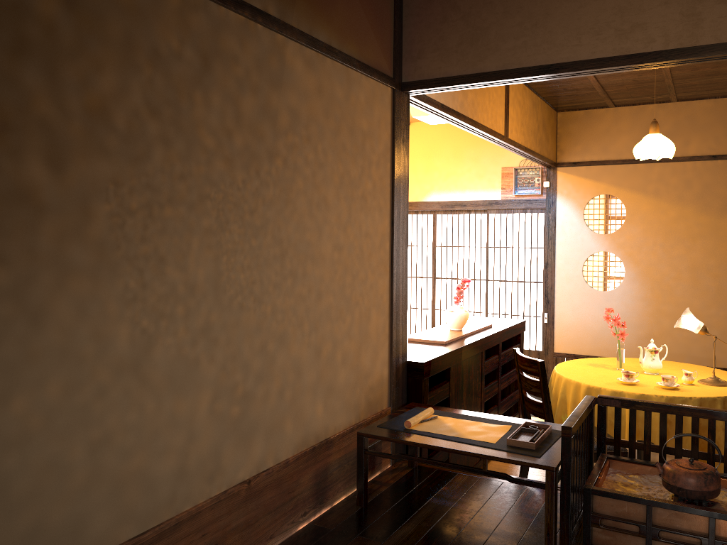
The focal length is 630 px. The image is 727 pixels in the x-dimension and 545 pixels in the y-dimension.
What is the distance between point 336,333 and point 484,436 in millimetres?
796

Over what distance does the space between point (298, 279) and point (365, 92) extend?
1.05 metres

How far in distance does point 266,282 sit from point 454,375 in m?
1.91

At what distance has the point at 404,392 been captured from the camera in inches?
137

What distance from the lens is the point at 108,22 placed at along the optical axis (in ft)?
5.76

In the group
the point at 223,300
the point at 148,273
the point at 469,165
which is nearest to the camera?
the point at 148,273

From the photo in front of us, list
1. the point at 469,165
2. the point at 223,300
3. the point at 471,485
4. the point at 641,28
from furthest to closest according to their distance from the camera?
1. the point at 469,165
2. the point at 471,485
3. the point at 641,28
4. the point at 223,300

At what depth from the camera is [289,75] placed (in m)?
2.51

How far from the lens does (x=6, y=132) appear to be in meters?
1.51

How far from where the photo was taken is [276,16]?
2428mm

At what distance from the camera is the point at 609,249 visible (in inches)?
258

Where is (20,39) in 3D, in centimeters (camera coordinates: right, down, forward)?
(-84, -52, 154)

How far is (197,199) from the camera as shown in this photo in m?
2.08

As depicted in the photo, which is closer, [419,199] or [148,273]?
[148,273]

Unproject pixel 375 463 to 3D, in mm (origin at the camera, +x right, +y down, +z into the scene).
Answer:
(63, 1069, 3209)

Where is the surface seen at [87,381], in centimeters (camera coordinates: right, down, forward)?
(-75, 35, 172)

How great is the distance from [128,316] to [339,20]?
1.69m

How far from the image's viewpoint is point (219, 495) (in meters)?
2.18

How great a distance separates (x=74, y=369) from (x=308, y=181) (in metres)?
1.26

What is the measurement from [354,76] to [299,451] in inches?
67.4

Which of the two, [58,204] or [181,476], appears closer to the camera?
[58,204]

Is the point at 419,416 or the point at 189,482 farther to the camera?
the point at 419,416

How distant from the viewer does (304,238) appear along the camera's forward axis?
262cm
